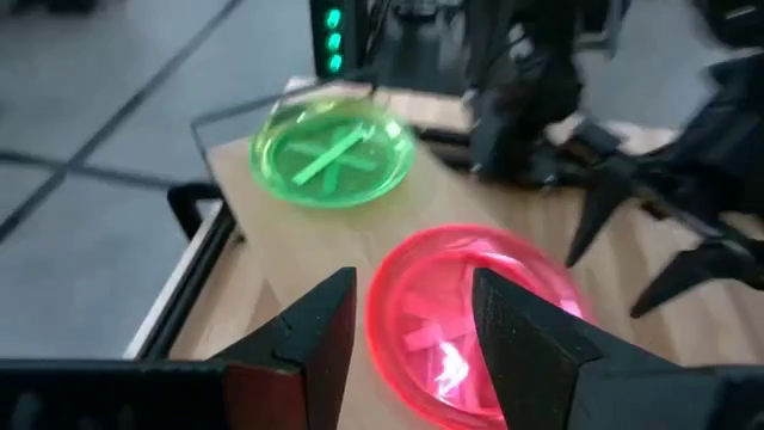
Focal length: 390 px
The green plate @ (332, 153), relative to the gripper: left side or right side? Tell me briefly. Pretty sure it's left.
After a 5 inches push forward along its pointing axis, is the end effector still shy of the green plate @ (332, 153)? Reply YES or NO. YES
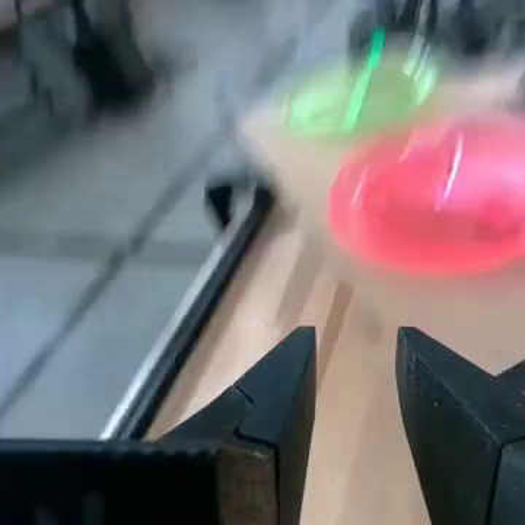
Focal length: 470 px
The pink plate @ (461, 197), relative to the gripper: left side or right side? Tell me briefly. Pretty sure it's right.
After a 15 inches push forward along its pointing axis, is the end effector still shy of the pink plate @ (461, 197)? Reply YES or NO. NO
